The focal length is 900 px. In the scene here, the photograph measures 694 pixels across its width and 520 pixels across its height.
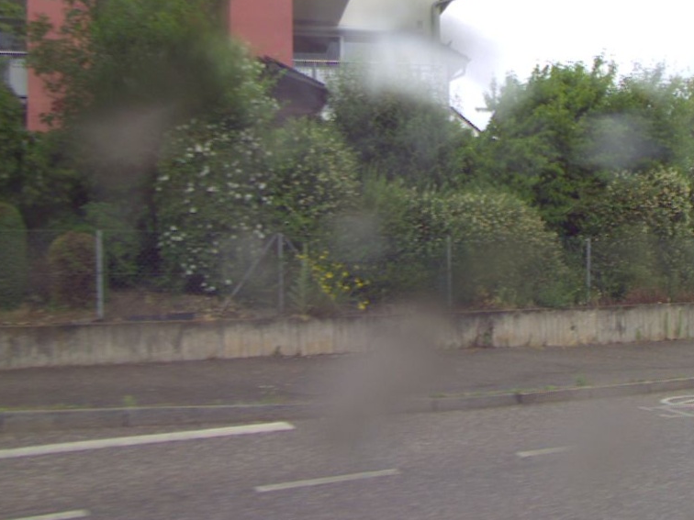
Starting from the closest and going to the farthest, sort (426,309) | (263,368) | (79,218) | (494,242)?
(263,368) → (79,218) → (426,309) → (494,242)

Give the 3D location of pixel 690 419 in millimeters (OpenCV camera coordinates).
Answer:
(2847, 1270, 7392)

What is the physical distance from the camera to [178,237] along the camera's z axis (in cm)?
1117

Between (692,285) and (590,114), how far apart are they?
3.26 metres

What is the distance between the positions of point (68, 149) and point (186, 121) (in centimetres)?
160

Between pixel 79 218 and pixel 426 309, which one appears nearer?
pixel 79 218

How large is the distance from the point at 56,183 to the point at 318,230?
3.35m

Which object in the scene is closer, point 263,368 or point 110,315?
point 263,368

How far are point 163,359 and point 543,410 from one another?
4551 millimetres

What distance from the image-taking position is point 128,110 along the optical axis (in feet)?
44.8

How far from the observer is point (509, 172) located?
14466 mm

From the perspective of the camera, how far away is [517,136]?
14.2m

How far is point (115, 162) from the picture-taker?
469 inches

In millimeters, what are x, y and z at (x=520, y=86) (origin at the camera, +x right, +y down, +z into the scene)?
(2839, -2722, 14575)

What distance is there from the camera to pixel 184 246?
36.7 feet

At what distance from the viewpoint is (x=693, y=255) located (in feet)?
49.8

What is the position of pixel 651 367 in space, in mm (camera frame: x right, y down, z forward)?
(3330, 1127, 9770)

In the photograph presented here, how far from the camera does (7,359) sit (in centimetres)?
979

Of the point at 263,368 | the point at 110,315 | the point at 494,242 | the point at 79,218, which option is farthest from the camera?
the point at 494,242

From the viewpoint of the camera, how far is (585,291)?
1383 cm

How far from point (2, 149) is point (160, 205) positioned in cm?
199

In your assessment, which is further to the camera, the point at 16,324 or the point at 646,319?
the point at 646,319

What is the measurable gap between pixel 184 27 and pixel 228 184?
188 centimetres
